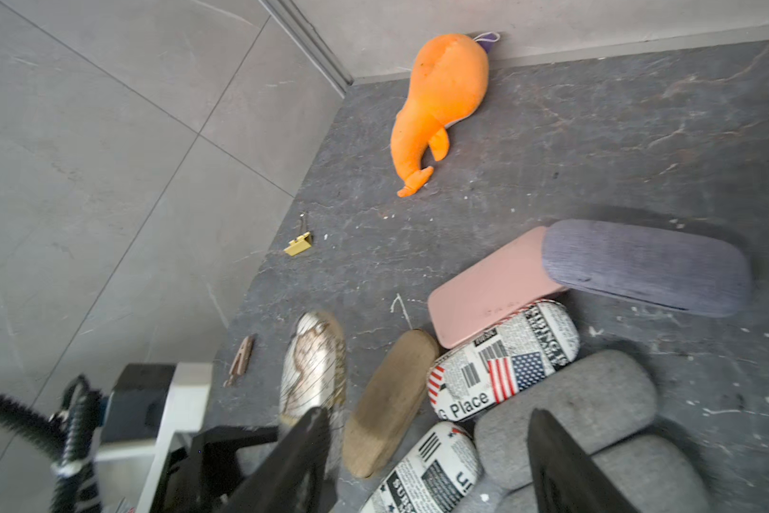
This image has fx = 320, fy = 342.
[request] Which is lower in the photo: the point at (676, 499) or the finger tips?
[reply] the point at (676, 499)
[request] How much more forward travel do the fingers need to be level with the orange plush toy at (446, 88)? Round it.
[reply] approximately 17 inches
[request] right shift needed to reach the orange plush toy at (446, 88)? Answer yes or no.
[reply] yes
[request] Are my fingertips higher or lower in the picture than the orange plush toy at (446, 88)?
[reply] lower
